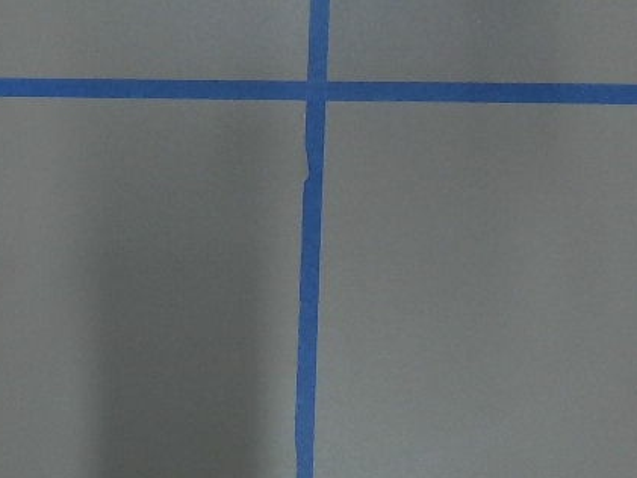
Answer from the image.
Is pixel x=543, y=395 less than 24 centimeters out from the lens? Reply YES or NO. NO.
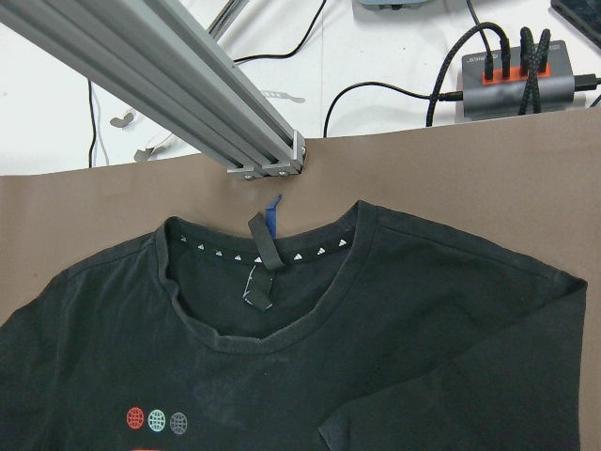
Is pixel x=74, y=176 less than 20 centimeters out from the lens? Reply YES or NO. NO.
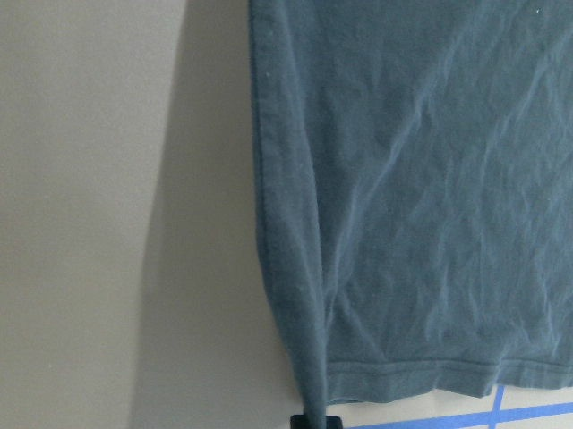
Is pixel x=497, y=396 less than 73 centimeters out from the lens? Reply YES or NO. YES.
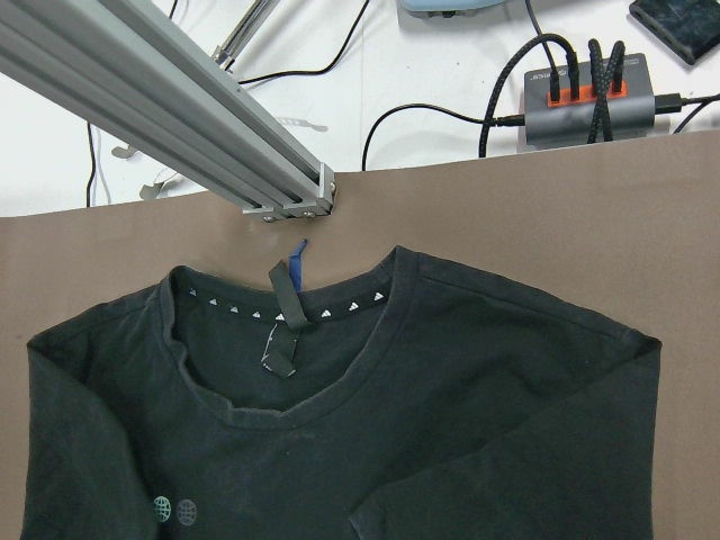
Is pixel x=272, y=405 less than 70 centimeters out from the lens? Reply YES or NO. YES.
